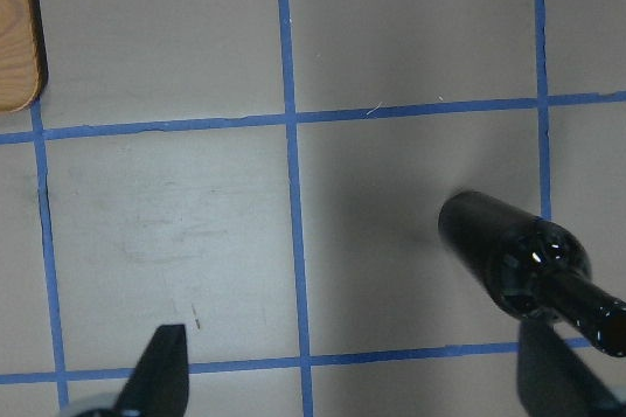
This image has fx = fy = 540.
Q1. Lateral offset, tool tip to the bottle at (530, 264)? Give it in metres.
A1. right: 0.132 m

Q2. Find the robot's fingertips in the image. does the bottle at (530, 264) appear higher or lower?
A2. higher

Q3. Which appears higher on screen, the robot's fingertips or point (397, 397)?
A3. the robot's fingertips

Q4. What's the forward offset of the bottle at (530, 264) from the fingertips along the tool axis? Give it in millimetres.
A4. 186 mm

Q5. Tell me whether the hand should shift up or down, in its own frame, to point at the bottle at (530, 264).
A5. down

